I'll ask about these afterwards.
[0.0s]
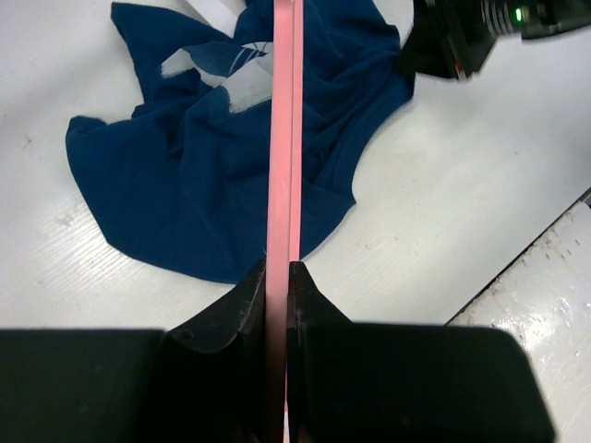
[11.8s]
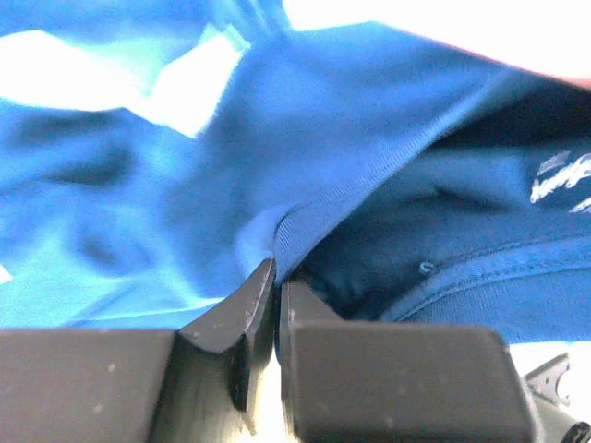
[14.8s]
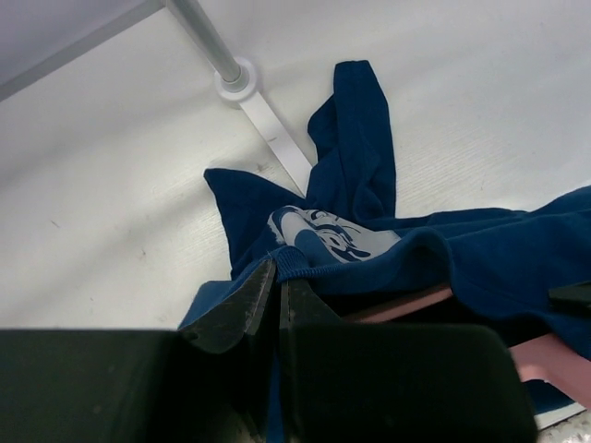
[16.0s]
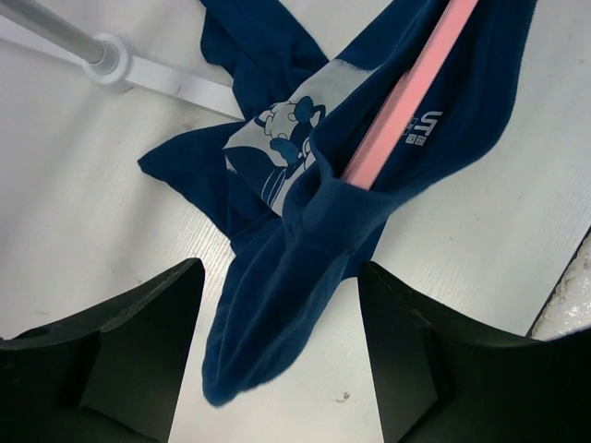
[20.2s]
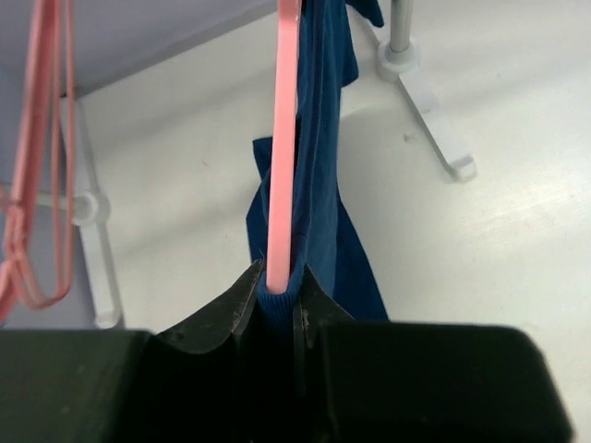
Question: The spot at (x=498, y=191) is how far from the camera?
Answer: 45.9 cm

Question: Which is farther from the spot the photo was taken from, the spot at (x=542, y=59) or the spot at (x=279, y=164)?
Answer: the spot at (x=542, y=59)

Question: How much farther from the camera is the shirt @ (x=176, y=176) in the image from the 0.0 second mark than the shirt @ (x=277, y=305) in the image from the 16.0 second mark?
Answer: 18.3 cm

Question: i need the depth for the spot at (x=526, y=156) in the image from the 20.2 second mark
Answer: 45.6 cm

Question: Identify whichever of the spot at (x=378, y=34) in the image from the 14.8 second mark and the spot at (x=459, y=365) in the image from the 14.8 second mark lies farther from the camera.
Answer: the spot at (x=378, y=34) in the image from the 14.8 second mark

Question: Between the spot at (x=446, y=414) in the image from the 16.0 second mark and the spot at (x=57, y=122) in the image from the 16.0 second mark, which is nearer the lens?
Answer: the spot at (x=446, y=414) in the image from the 16.0 second mark

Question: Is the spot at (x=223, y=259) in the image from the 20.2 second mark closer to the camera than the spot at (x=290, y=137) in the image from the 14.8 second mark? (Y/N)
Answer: N

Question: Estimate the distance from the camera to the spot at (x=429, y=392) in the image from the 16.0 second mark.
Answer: 7.4 cm

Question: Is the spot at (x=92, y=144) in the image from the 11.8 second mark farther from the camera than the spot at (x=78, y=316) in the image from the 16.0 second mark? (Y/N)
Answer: Y

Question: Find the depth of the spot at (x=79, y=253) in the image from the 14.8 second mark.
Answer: 48.5 cm

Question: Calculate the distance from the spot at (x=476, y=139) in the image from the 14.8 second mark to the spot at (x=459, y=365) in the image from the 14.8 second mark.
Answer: 47.9 cm

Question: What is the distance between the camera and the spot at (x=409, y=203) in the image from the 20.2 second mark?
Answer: 48.1 cm

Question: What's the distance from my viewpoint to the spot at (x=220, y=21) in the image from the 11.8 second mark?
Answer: 15.9 cm

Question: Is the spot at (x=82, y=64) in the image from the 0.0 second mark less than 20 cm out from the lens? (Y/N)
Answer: N

